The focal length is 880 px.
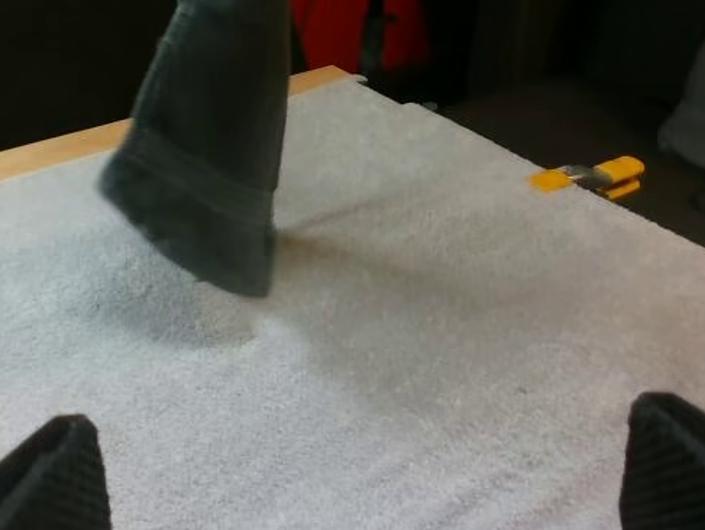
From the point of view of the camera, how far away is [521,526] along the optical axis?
0.492 metres

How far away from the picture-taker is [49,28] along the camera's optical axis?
4.433 ft

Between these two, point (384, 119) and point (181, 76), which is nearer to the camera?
point (181, 76)

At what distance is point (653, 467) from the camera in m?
0.093

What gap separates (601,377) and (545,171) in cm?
28.9

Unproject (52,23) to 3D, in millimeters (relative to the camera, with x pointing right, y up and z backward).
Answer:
(-463, 372, -1352)

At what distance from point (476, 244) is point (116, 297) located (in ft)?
0.946

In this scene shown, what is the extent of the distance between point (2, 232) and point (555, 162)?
0.927 meters

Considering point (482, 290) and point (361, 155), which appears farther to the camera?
point (361, 155)

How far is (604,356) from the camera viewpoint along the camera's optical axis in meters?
0.614

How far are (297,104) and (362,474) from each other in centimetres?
51.0

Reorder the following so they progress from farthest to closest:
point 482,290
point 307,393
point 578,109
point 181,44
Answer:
1. point 578,109
2. point 482,290
3. point 307,393
4. point 181,44

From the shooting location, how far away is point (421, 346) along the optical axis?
2.001 feet

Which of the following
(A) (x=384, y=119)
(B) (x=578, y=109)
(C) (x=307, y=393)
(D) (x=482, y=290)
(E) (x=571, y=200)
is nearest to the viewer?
(C) (x=307, y=393)

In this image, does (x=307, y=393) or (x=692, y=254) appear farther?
(x=692, y=254)

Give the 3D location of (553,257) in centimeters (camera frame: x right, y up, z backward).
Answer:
(16.1, 0.6, -71.4)

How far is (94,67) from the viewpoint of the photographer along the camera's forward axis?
1.436 meters

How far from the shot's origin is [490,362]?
60.2 cm

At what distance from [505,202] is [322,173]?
0.168 m

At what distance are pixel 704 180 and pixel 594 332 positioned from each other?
0.830 m

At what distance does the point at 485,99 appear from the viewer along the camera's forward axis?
158.1cm

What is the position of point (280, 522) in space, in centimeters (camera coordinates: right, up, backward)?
(-3.9, -13.9, -48.2)

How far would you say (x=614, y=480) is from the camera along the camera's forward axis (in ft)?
1.716
